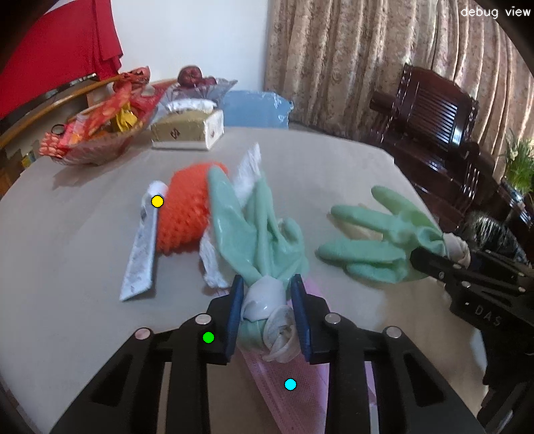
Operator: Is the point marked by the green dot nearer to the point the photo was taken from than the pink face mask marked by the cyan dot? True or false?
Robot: True
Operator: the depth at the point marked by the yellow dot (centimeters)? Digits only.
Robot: 17.9
